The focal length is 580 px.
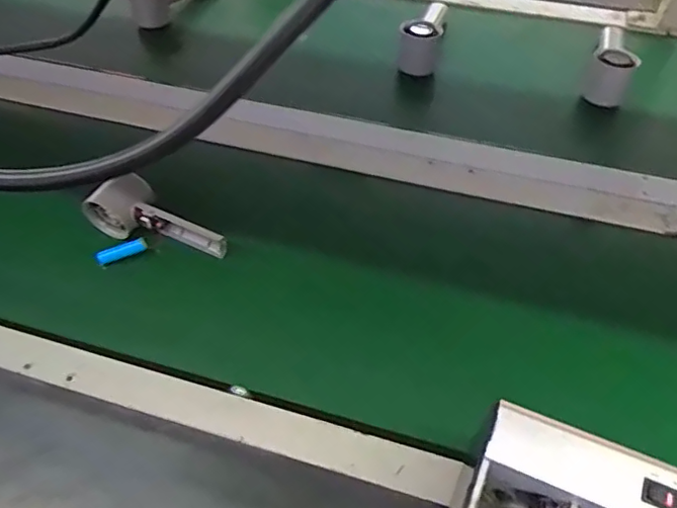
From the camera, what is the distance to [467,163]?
68.3 cm

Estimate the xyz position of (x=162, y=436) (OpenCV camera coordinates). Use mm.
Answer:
(-158, 164, 518)

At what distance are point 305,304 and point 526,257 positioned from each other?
0.27 meters

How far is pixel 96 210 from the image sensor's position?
0.61 metres

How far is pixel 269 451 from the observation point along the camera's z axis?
502 mm

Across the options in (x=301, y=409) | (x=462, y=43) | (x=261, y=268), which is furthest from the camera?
(x=462, y=43)

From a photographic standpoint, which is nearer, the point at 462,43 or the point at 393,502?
the point at 393,502

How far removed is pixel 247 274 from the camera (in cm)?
63.1

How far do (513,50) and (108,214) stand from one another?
0.62 meters

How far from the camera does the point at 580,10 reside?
841 mm

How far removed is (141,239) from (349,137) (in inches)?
10.78

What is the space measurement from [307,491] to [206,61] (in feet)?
2.35

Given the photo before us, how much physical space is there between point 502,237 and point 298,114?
0.950ft

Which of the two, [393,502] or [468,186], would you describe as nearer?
[393,502]

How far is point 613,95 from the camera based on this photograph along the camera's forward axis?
74.2 centimetres

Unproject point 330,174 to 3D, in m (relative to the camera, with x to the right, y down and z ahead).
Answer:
(-0.009, -0.093, 0.678)

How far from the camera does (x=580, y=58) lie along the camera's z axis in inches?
33.76

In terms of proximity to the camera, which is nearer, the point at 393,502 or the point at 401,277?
the point at 393,502

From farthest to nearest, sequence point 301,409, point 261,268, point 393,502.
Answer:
point 261,268
point 301,409
point 393,502

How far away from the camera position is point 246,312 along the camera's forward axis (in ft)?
2.08

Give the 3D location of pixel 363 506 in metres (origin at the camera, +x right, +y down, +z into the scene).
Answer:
(0.020, 0.203, 0.465)

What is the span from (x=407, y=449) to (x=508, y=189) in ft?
1.10

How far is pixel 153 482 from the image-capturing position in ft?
1.63
